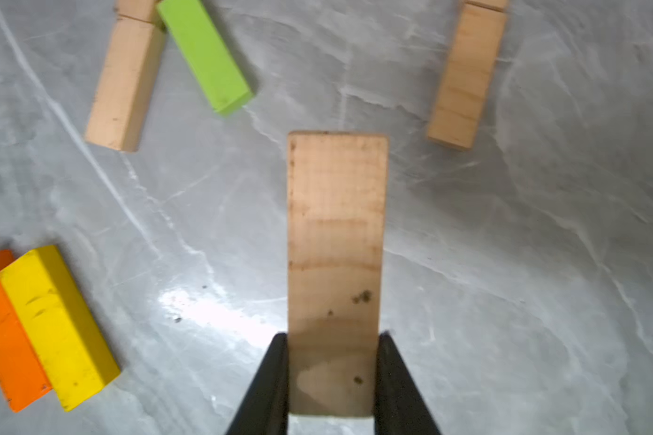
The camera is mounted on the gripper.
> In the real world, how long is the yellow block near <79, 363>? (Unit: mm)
89 millimetres.
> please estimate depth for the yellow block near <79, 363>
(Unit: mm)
Its depth is about 188 millimetres.
